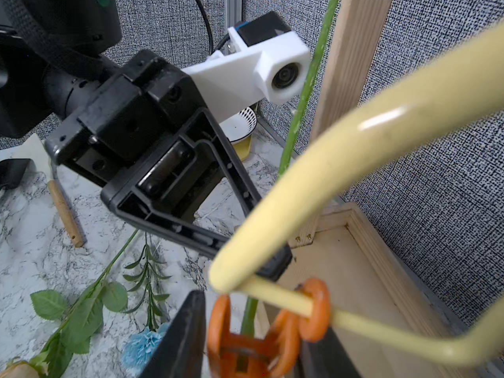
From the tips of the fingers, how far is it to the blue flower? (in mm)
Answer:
316 millimeters.
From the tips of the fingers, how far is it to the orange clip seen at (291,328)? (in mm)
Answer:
23 millimeters.
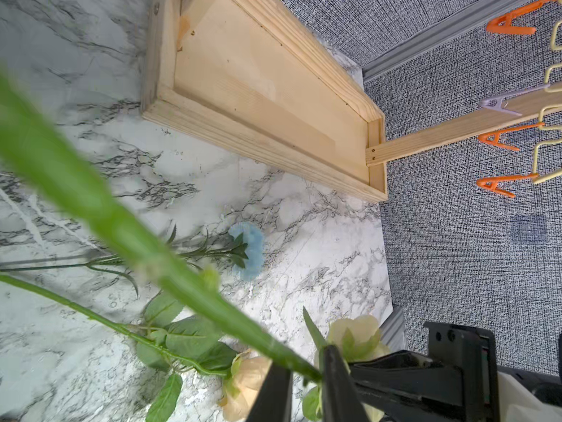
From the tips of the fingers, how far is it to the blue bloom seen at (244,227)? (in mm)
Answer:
232 millimeters.
